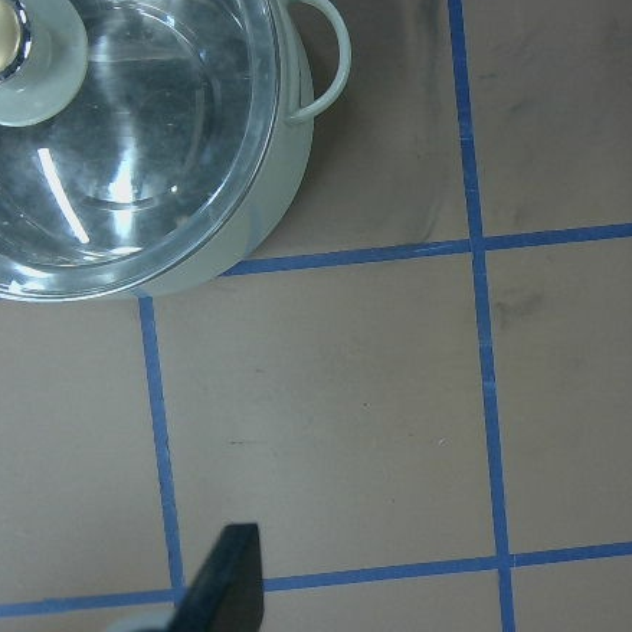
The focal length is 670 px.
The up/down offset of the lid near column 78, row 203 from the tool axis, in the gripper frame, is 3in up.
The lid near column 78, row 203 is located 14in from the end effector's fingertips.
